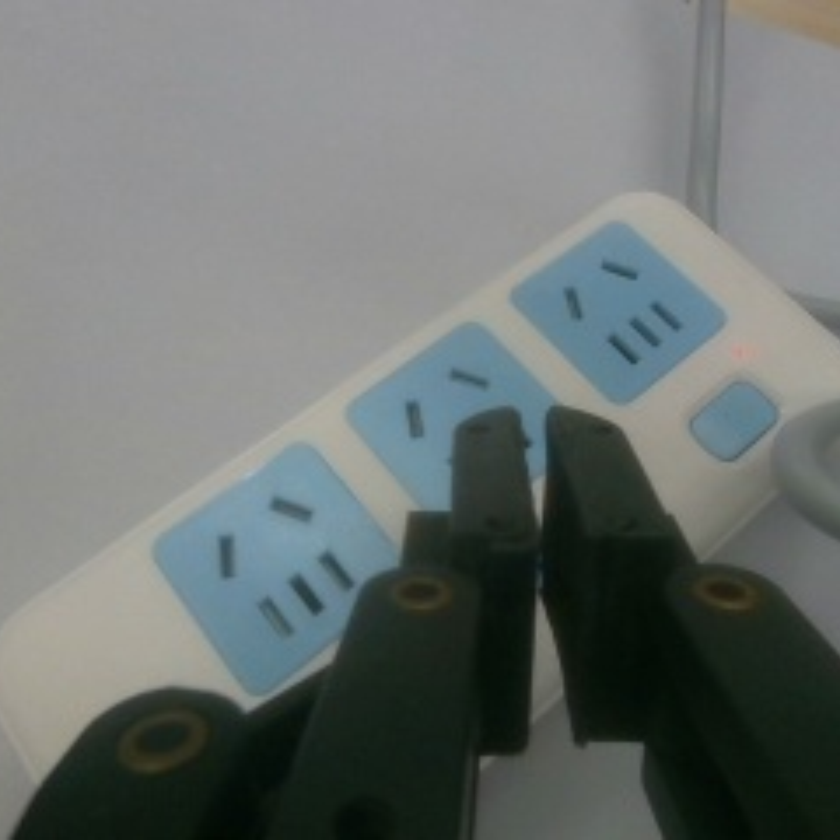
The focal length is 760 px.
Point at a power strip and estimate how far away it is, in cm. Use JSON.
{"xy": [631, 327], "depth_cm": 15.5}
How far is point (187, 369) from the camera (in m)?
0.18
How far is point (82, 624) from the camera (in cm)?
12.6
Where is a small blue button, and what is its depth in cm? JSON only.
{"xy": [736, 418], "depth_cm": 14.8}
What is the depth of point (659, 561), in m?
0.07
